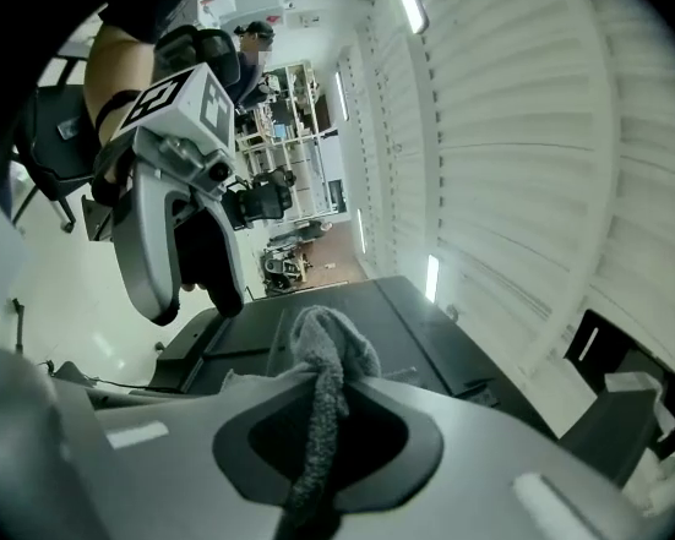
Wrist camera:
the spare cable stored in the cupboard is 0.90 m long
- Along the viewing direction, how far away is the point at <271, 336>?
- Looking through the camera, the point at <271, 336> is about 0.40 meters away.
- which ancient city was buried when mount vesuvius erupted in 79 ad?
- pompeii was buried by the eruption, along with nearby herculaneum.
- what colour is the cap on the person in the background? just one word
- black
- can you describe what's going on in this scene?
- a wide fisheye view shows a grey fabric held at a gripper over a dark surface, with another handheld gripper carrying black and white markers off to the left. behind them is a bright indoor workspace with shelves, chairs and a person in a dark cap. the picture looks turned on its side, with a pale ribbed ceiling or wall on the right.
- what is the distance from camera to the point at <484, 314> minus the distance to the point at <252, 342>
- The distance from the camera to the point at <484, 314> minus the distance to the point at <252, 342> comes out to 1.18 meters.
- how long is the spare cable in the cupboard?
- the spare cable is 0.90 m long.
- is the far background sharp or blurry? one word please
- blurry
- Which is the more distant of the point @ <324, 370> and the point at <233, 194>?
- For the point @ <324, 370> versus the point at <233, 194>, the deeper object is the point at <233, 194>.
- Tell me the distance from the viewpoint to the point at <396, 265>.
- The distance from the camera to the point at <396, 265> is 3.86 meters.
